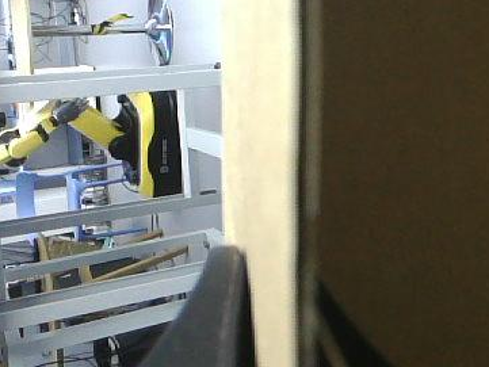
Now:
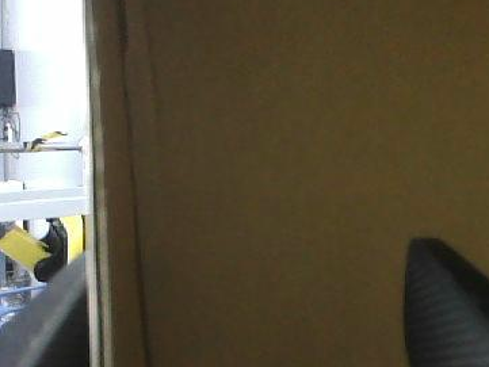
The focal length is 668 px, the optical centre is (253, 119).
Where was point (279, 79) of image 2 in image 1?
out of view
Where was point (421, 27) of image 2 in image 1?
out of view
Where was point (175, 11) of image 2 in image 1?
out of view
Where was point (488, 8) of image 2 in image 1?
out of view
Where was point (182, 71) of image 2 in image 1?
out of view
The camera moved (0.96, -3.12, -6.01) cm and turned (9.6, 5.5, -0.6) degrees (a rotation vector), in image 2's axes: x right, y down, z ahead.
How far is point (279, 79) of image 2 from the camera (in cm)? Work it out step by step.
Match in image 1: out of view, so can't triangulate
Estimated depth ≈ 15.2 cm
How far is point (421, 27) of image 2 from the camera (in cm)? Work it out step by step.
Match in image 1: out of view, so can't triangulate
Estimated depth ≈ 16.5 cm
